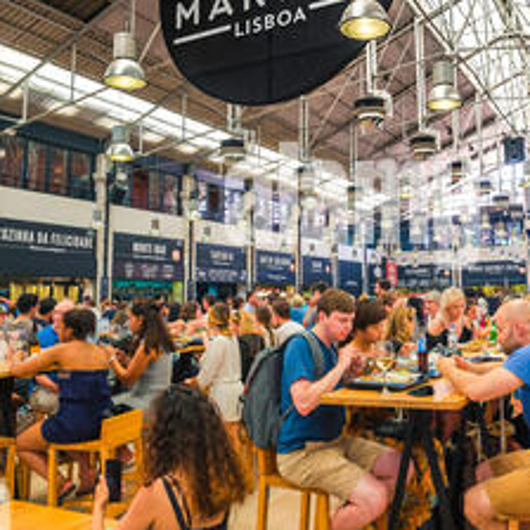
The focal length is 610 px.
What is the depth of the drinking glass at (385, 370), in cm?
432.8
